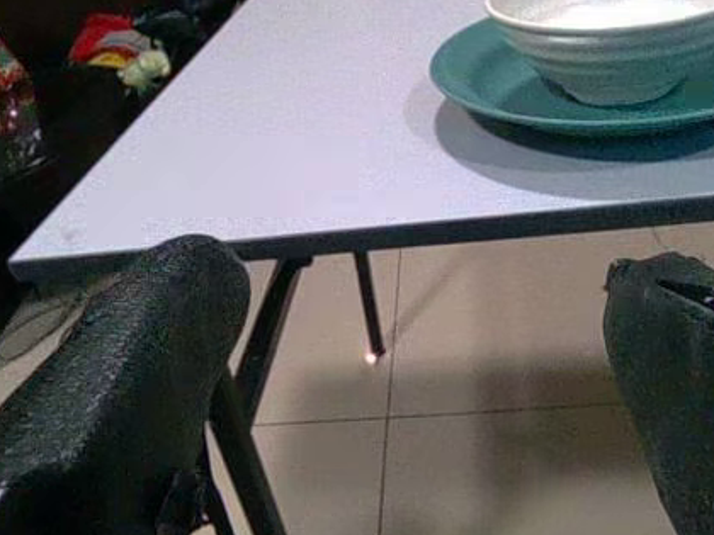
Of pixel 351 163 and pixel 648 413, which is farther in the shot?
pixel 351 163

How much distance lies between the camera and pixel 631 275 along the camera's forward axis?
0.303 feet

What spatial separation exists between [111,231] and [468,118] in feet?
0.742

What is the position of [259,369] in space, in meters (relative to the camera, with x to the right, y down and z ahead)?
(-0.088, 0.092, 0.646)

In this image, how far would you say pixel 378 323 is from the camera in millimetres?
1229

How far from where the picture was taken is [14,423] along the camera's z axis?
0.203 feet

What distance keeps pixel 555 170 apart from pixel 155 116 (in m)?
0.340

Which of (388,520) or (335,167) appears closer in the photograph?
(335,167)

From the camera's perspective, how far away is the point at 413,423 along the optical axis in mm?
1085

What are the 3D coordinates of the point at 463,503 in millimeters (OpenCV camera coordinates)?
(144, 317, 961)

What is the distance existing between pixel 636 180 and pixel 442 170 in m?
0.102

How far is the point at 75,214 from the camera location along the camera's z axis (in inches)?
17.33

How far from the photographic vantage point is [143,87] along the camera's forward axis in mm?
1444

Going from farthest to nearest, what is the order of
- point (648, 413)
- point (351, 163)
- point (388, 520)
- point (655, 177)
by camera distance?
point (388, 520) → point (351, 163) → point (655, 177) → point (648, 413)

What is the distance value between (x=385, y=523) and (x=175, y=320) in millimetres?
953

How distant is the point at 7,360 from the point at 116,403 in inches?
57.21

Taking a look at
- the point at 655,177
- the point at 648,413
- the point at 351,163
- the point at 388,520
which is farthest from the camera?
the point at 388,520

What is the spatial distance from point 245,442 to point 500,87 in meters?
0.374

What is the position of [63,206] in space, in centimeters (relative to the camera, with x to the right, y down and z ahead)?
(-19.1, -4.0, 45.6)

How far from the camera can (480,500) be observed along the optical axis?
960 mm

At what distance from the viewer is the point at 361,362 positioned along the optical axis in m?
1.216

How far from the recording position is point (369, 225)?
35.5 centimetres
